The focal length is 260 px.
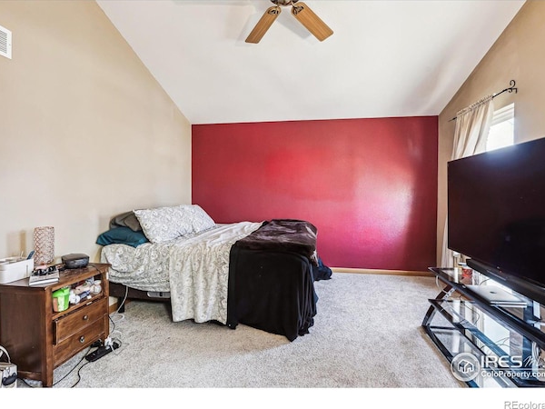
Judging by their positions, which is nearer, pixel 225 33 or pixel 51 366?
pixel 51 366

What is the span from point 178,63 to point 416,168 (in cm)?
344

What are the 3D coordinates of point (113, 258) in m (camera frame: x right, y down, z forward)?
(-1.49, 0.51, 2.41)

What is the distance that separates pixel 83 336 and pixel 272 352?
4.36 feet

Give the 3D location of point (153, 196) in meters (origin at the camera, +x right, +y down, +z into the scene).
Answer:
(-1.52, -0.10, 3.28)

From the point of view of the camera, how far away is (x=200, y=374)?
5.55 feet

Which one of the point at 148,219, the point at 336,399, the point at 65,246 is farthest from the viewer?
the point at 148,219

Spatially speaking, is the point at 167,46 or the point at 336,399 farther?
the point at 167,46

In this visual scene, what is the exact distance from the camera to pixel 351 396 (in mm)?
912

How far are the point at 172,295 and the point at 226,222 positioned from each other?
6.77ft

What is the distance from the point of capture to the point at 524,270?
1496 millimetres

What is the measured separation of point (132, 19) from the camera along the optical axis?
258cm

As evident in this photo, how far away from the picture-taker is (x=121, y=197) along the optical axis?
274 cm

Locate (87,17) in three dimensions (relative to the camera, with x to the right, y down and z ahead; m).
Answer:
(-1.69, -1.70, 2.34)

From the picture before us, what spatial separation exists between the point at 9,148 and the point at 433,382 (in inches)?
125

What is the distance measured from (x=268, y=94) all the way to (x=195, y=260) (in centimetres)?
240

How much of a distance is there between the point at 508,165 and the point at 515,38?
154cm

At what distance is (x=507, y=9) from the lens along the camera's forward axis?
222cm

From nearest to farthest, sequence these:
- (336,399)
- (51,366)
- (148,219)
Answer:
(336,399) → (51,366) → (148,219)

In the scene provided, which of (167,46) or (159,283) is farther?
(167,46)

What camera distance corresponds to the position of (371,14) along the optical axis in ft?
7.73

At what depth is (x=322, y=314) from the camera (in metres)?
2.55

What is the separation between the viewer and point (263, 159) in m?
4.09
